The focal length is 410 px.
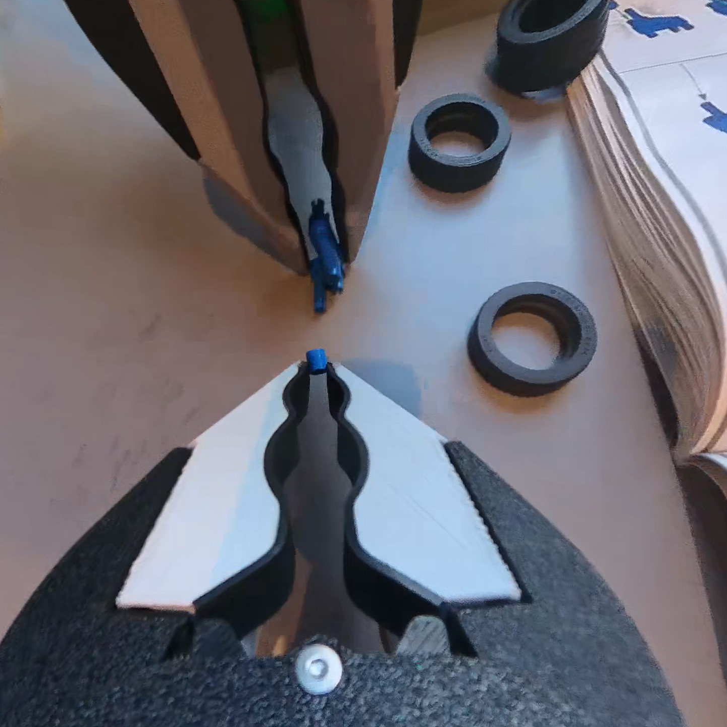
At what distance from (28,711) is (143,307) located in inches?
6.57

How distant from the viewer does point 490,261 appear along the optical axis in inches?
7.42

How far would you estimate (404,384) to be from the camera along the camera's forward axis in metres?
0.17

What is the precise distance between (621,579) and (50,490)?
21.6cm

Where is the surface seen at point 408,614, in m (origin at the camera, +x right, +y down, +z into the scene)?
(0.007, 0.042, 0.065)

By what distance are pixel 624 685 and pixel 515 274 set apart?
15.7cm

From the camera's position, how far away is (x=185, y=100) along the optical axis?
119mm

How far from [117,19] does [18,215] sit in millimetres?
154

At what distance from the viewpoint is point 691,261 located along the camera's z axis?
14.9 centimetres

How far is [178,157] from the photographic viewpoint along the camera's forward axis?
21.5 centimetres

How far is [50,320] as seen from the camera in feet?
0.59

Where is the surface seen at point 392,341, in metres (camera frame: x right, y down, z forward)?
(0.011, -0.008, 0.174)

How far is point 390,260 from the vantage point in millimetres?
189

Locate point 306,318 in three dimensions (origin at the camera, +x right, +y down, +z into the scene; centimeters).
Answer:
(-2.6, -1.8, 17.9)

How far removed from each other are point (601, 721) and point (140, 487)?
8.3 cm

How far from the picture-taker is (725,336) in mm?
136

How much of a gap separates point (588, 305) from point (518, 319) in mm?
28

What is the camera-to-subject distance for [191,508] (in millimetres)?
73
